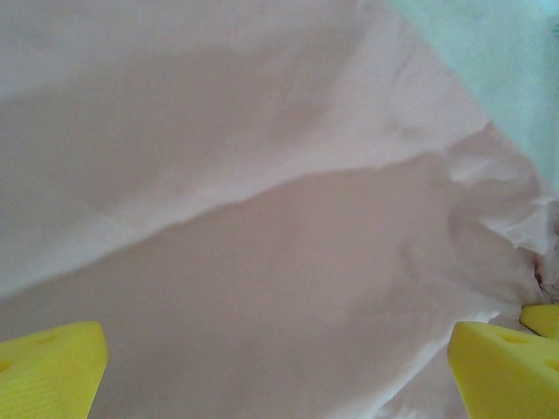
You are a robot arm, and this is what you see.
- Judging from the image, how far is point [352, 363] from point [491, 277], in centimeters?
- 18.7 cm or so.
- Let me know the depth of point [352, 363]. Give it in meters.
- 0.246 m, roughly.
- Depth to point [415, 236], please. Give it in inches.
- Maybe 11.4 in.
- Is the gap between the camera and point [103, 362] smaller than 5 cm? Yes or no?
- no
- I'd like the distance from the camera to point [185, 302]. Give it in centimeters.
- Maybe 17.8 cm.
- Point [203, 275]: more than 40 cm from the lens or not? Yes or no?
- no
